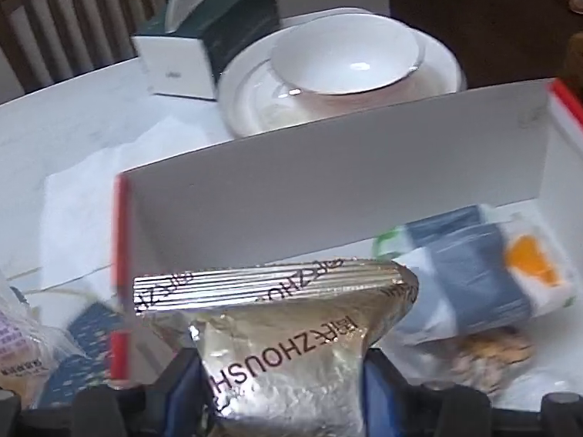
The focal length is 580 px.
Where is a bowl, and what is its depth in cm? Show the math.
Pixel: (349, 53)
Edge pixels: (271, 55), (422, 55)
Apparent span = 422 - 271 = 151 px
True span ≈ 11.5 cm
Depth = focal length * true span / apparent span = 580 * 11.5 / 151 = 44.2 cm
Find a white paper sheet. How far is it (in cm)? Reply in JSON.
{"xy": [75, 223], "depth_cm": 46.4}
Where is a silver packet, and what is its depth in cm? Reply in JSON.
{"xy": [280, 338], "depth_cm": 13.9}
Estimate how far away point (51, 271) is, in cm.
43.4
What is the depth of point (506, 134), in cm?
35.2
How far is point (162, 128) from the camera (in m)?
0.535
